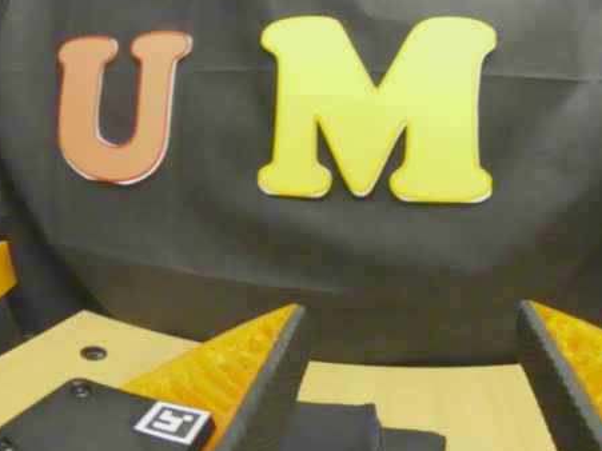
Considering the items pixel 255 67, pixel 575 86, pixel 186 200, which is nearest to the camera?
pixel 575 86

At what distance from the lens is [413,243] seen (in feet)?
1.986

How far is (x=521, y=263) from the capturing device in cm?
58.0

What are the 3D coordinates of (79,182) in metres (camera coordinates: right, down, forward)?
(-0.421, -0.065, 0.725)

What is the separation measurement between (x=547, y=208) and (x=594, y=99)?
0.661 ft

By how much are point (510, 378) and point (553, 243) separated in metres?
0.277

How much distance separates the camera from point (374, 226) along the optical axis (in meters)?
0.615

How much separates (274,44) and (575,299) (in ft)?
2.184

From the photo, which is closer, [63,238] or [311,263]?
[311,263]

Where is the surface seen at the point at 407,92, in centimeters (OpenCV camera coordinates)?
(14.7, -21.0, 55.6)

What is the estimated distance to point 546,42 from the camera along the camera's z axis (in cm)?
48.8

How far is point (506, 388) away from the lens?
596mm

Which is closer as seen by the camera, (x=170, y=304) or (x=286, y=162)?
(x=286, y=162)

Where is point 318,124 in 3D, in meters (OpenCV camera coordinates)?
(0.023, -0.165, 0.606)

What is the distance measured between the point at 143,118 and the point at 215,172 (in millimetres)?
170

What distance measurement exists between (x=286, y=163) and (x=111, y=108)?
0.342 meters

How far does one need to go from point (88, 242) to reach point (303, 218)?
0.428 m

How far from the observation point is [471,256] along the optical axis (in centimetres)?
59.0

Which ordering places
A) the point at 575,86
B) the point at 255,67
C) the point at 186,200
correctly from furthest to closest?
the point at 186,200, the point at 255,67, the point at 575,86

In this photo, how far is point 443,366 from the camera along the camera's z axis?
680 mm

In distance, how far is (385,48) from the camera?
554mm

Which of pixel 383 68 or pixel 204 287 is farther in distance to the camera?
pixel 204 287

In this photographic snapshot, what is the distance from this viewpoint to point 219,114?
64.5 cm
